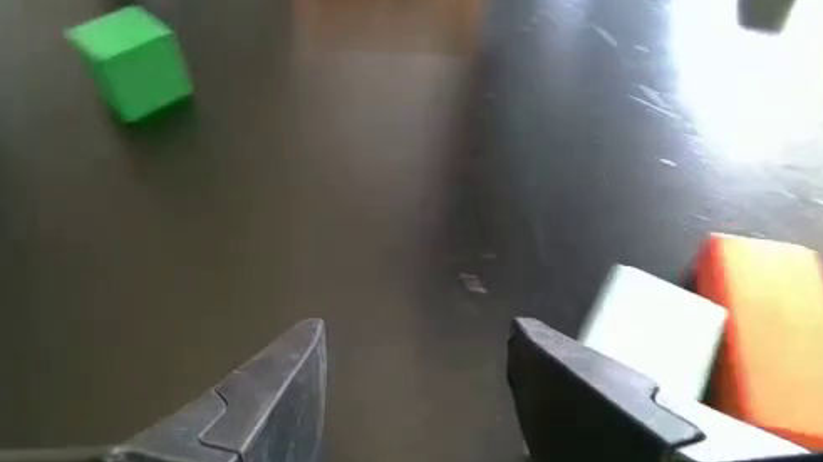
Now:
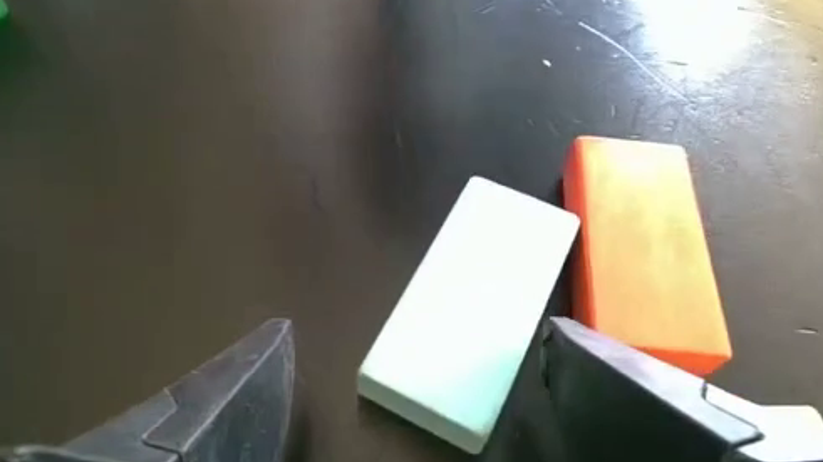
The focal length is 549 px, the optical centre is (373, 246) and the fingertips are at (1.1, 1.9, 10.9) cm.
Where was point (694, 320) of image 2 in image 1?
out of view
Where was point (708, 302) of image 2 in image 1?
out of view
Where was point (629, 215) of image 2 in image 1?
[771, 308]
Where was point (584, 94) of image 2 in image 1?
[704, 193]
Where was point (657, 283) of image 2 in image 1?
[803, 372]
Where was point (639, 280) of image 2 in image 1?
[786, 368]
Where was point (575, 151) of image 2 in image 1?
[711, 247]
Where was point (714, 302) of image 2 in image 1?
out of view
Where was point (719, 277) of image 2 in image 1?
out of view
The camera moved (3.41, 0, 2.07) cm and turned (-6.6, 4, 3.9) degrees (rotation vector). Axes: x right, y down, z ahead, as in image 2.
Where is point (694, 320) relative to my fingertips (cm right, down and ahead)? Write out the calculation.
Same point in image 1: out of view, so can't triangulate
Estimated depth ≈ 11.7 cm
Right of the camera = (x − centre x) × depth ÷ focal length = (694 − 373) × 11.7 ÷ 549 = 6.8 cm
Down from the camera = (y − centre y) × depth ÷ focal length = (320 − 246) × 11.7 ÷ 549 = 1.6 cm
Offset = (right, down, depth) − fingertips = (6.8, 1.6, 11.7) − (1.1, 1.9, 10.9) = (5.7, -0.3, 0.8) cm
Between the fingers? no
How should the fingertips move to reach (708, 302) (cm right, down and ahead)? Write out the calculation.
Same point in image 1: out of view, so can't triangulate
Estimated depth ≈ 12.0 cm
Right of the camera = (x − centre x) × depth ÷ focal length = (708 − 373) × 12.0 ÷ 549 = 7.3 cm
Down from the camera = (y − centre y) × depth ÷ focal length = (302 − 246) × 12.0 ÷ 549 = 1.2 cm
Offset = (right, down, depth) − fingertips = (7.3, 1.2, 12.0) − (1.1, 1.9, 10.9) = (6.2, -0.7, 1.1) cm
Between the fingers? no
